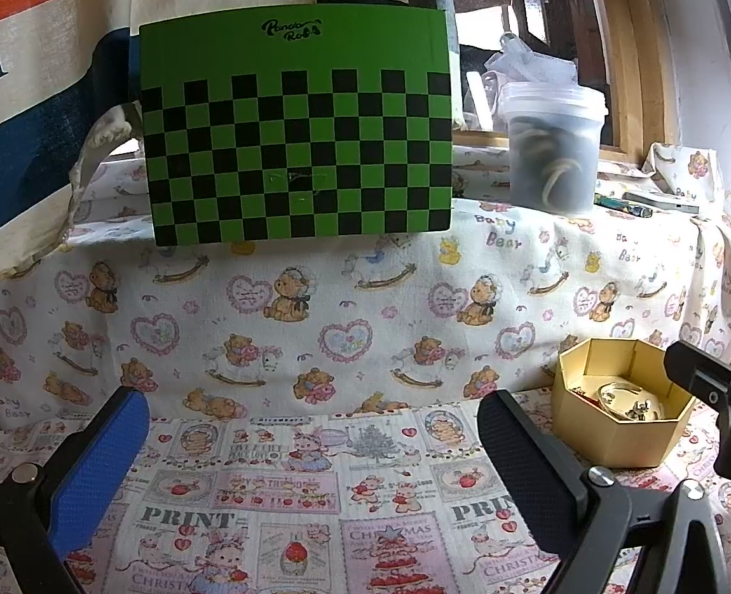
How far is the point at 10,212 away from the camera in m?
0.170

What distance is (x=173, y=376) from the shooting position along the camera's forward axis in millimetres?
248

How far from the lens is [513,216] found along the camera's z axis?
0.260 meters

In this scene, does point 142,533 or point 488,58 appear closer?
point 142,533

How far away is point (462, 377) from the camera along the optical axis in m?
0.289

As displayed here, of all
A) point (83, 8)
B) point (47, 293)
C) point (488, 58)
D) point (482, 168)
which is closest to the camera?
point (83, 8)

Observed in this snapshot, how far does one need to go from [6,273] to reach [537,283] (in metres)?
0.390

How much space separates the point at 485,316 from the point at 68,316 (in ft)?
0.984

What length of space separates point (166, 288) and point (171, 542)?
156mm

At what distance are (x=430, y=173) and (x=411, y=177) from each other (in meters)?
0.011

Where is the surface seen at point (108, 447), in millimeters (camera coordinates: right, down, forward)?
(-58, 37, 72)

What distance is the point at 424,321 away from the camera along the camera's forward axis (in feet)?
0.874

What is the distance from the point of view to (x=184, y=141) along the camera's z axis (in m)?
0.177

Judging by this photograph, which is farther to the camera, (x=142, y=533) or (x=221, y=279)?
(x=221, y=279)

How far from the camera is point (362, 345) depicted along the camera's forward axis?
0.870ft

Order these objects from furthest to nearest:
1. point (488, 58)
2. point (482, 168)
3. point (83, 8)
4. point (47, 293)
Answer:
1. point (488, 58)
2. point (482, 168)
3. point (47, 293)
4. point (83, 8)

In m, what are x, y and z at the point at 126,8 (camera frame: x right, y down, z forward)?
(-0.133, -0.170, 0.149)

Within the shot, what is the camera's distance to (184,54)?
157 millimetres

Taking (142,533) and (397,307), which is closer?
(142,533)

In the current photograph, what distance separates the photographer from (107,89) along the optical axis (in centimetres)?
16.3

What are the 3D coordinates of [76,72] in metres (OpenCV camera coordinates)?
(-0.186, -0.150, 0.173)

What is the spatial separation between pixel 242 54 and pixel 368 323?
18.1cm

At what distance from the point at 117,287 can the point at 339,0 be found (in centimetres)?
28.5
